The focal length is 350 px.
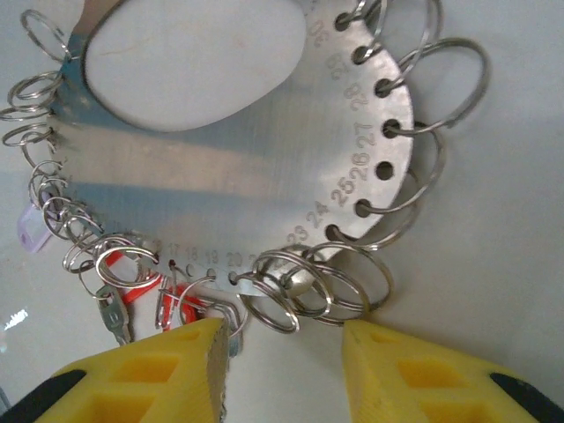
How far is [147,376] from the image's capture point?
0.073 metres

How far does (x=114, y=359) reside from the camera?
0.224ft

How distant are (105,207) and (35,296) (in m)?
0.100

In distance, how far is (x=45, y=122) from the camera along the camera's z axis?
0.564ft

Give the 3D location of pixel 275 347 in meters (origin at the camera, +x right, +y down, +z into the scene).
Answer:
(-0.002, 0.042, 0.107)

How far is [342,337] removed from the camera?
9.4 cm

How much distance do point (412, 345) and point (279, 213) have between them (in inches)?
1.79

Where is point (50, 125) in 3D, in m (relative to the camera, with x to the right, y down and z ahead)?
(-0.113, -0.042, 0.168)

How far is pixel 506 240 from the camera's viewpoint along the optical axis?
0.071 metres

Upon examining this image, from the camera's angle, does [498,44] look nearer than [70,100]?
Yes

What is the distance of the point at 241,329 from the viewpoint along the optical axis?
0.113 metres

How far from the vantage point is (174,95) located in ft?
0.397

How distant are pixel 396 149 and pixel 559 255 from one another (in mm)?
37

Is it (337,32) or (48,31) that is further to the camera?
(48,31)

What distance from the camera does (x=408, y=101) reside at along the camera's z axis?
73 millimetres

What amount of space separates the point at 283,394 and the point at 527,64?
105 mm

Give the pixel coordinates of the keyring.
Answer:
(331,275)

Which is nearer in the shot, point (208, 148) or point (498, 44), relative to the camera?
point (498, 44)
